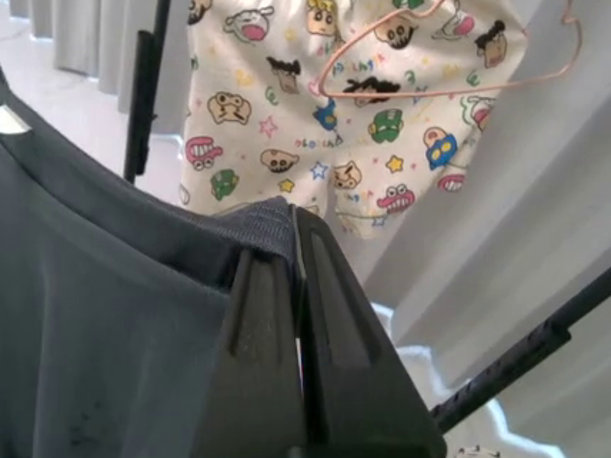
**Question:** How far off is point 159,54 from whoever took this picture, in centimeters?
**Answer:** 81.2 cm.

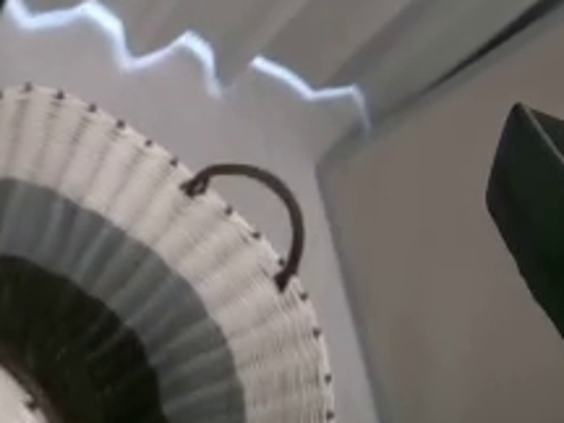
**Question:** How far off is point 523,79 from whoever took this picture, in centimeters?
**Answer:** 142.2 cm.

